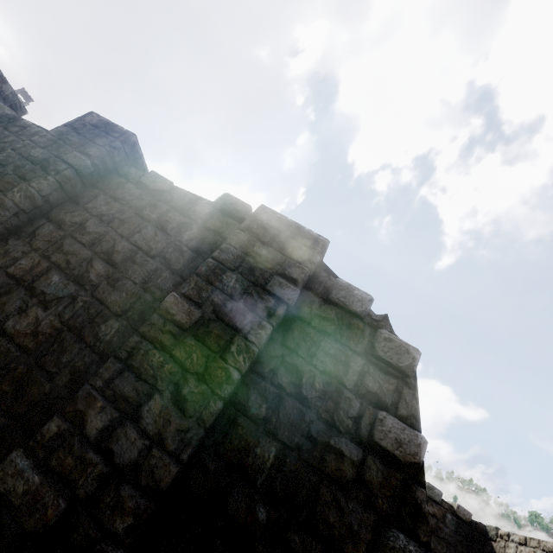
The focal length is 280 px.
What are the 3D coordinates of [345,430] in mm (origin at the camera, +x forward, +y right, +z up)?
(3201, 795, -1786)

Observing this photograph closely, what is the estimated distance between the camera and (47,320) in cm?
360

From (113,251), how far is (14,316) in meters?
1.45

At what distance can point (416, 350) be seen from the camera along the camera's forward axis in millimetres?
3764

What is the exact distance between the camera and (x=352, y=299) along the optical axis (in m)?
4.12

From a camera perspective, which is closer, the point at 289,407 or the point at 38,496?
the point at 38,496

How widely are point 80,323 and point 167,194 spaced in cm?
260

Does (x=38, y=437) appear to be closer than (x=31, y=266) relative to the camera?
Yes

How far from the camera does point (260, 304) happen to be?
354cm

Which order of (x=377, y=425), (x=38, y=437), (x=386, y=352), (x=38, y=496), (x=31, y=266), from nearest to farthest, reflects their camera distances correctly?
(x=38, y=496)
(x=38, y=437)
(x=377, y=425)
(x=386, y=352)
(x=31, y=266)

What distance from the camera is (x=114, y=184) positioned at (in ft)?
16.6

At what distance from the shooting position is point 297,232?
14.0 ft

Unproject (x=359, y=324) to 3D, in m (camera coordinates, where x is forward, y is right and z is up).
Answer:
(3.95, 1.19, -0.69)

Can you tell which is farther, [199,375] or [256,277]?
[256,277]

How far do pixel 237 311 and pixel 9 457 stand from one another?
2442mm

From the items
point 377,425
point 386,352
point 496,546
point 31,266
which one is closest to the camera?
point 377,425

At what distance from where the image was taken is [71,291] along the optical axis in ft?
12.6

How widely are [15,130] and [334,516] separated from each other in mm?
8629

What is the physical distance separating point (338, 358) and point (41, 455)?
127 inches

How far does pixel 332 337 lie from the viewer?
381 centimetres

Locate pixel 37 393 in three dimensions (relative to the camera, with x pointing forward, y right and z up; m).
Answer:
(3.13, -2.71, -1.33)

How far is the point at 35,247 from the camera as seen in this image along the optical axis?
13.8ft

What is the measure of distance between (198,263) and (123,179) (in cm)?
249
